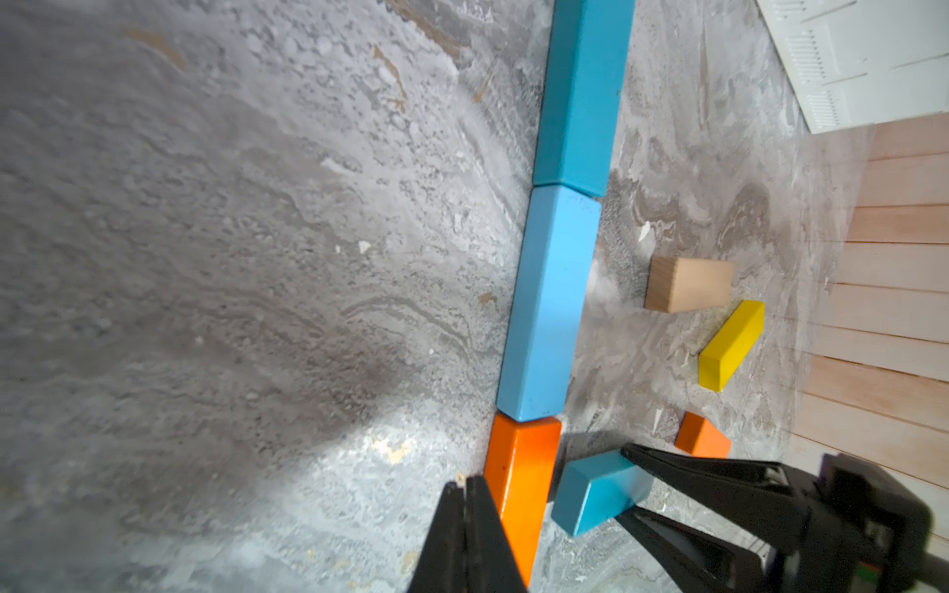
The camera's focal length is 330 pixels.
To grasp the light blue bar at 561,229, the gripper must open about 3.0cm.
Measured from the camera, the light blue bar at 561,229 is 12.5cm away.
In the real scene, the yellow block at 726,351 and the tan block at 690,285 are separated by 9.9cm, point to point.
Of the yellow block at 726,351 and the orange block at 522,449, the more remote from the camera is the yellow block.
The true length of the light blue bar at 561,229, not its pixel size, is 8.5cm.
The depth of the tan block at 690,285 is 19.5cm.
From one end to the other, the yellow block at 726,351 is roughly 8.8cm.
